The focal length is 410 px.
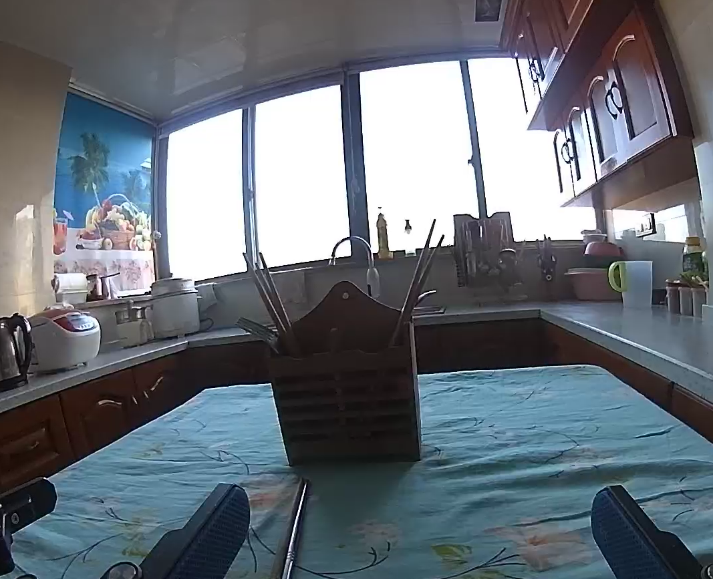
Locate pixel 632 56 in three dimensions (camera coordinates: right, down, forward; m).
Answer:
(0.724, -0.717, 0.838)

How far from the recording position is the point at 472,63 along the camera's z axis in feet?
6.963

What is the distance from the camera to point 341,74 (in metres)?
2.270

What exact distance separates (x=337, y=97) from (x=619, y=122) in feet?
5.550

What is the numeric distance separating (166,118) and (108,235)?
0.997 m

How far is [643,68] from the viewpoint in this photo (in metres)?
0.798

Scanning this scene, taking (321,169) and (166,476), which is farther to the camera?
(321,169)

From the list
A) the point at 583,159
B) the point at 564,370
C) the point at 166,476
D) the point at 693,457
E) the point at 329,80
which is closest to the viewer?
the point at 693,457

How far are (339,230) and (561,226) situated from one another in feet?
3.959

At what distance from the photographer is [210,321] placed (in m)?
2.225

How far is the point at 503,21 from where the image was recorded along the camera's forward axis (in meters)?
1.738

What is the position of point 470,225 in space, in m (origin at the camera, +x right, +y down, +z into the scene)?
(0.487, -0.291, 1.747)

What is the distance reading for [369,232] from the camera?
2.223 meters

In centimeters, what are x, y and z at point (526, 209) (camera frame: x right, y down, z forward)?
(88.4, -45.5, 203.9)

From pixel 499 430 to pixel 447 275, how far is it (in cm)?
154.1

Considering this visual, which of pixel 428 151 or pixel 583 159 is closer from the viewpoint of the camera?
pixel 583 159

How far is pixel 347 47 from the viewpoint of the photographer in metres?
2.088

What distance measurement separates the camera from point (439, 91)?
217.0cm

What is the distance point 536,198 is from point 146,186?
93.27 inches

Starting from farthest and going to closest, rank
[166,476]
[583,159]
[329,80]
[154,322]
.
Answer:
[329,80] → [154,322] → [583,159] → [166,476]

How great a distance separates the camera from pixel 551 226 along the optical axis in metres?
1.997

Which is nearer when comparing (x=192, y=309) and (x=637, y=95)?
(x=637, y=95)

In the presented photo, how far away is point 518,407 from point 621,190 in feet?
4.478
